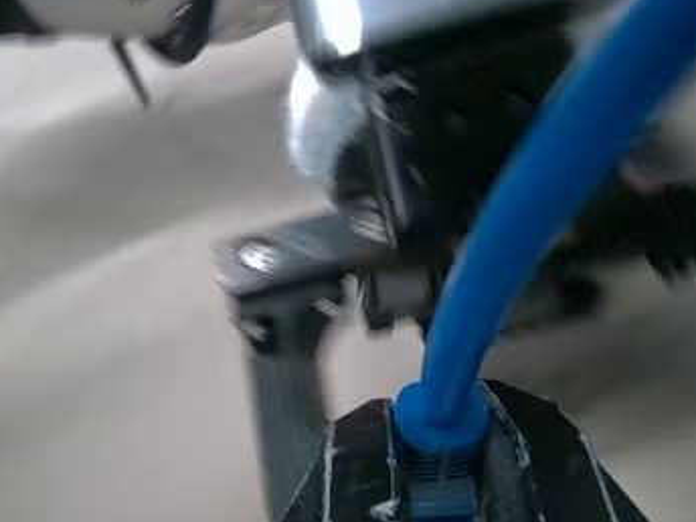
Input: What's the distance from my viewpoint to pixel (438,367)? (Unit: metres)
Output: 0.074m.
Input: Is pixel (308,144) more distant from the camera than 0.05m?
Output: yes
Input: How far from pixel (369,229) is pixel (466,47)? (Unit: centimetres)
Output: The distance is about 3.6cm.
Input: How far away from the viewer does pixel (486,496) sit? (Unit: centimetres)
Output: 8.0cm.
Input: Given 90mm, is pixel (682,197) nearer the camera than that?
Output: no
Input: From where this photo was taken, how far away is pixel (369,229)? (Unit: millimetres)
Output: Maybe 126mm.
